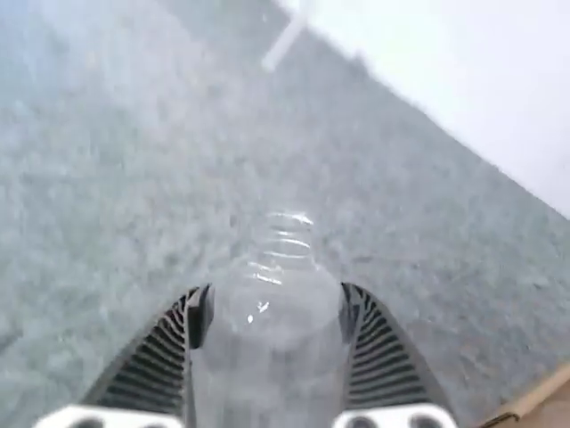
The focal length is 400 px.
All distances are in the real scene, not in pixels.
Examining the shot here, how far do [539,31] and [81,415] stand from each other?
448mm

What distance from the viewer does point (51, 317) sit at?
0.21 meters

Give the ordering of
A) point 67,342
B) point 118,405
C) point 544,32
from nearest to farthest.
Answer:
point 118,405 → point 67,342 → point 544,32

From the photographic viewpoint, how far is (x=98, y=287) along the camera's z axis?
229 mm

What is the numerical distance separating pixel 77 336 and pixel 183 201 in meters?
0.10

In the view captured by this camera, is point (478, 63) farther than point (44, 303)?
Yes

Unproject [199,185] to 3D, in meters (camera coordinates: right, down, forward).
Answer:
(-0.068, -0.021, 0.290)

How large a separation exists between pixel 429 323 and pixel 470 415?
0.06 m

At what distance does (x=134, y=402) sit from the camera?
79mm

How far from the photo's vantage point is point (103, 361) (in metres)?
0.21

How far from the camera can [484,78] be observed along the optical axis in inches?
16.60

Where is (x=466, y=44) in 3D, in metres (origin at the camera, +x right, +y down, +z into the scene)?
(0.179, -0.176, 0.416)

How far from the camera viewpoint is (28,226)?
24.5 centimetres

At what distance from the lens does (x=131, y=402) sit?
0.08 meters

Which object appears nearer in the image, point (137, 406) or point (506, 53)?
point (137, 406)

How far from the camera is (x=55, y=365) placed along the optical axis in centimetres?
20.1

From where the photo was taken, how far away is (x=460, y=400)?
0.765 ft

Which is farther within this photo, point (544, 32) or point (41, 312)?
point (544, 32)

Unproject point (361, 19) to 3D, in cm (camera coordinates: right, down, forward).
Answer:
(8.1, -23.1, 47.7)

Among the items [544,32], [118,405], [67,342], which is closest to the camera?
[118,405]

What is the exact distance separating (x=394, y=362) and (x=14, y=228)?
24.4 cm

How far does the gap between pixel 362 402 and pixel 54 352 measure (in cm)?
18.5

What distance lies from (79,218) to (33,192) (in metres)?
0.04
